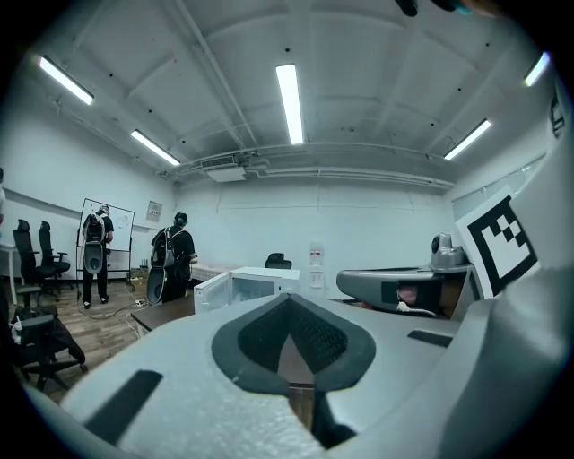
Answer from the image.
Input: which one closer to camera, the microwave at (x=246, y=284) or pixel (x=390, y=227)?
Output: microwave at (x=246, y=284)
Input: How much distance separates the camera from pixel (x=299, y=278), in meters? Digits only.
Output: 0.742
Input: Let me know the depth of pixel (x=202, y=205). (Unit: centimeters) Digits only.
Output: 342.0
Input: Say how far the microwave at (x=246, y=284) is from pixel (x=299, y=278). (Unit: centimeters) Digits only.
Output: 40.9
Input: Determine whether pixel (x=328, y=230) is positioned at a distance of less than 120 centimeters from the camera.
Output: no
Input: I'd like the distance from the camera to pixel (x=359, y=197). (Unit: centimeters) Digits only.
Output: 286.0
